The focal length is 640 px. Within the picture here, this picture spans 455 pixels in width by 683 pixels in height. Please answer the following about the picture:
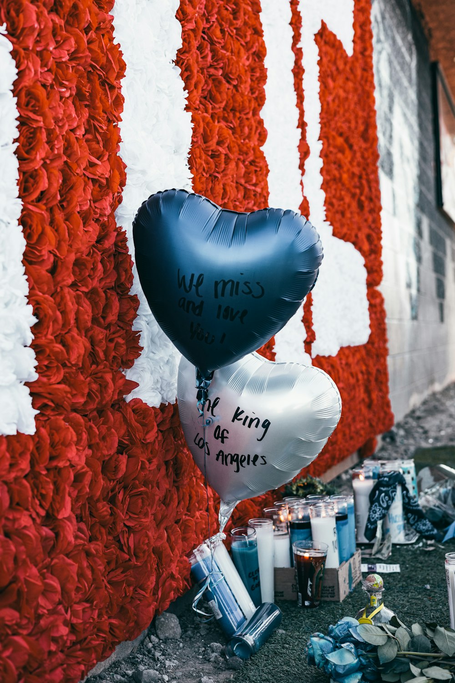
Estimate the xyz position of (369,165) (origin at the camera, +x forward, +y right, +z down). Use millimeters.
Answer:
(4250, 941, -1163)

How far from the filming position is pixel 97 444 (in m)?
1.36

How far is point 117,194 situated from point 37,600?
2.85ft

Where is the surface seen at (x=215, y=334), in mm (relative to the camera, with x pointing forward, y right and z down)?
(1321, -25, -15)

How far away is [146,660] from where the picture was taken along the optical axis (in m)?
1.54

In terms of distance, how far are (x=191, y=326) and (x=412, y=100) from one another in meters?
6.20

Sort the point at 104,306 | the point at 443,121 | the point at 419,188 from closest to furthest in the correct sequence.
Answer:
the point at 104,306, the point at 419,188, the point at 443,121

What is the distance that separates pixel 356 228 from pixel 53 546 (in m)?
3.02

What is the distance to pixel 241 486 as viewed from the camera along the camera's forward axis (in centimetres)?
150

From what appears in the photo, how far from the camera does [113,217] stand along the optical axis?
4.80 feet

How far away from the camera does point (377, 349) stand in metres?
4.29

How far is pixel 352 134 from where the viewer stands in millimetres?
3861

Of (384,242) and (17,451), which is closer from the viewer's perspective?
(17,451)

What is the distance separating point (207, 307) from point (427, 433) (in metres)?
4.22

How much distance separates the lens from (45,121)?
1195mm

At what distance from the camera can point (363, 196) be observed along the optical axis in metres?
4.06

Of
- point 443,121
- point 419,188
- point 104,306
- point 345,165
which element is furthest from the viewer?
point 443,121

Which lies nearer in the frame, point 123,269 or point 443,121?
point 123,269

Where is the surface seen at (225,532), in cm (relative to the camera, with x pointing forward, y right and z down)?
(203, -1, 60)

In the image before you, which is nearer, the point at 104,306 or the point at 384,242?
the point at 104,306

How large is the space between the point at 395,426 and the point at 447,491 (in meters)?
2.66

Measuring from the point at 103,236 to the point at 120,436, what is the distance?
1.48ft

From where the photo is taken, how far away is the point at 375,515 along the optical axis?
2287 millimetres
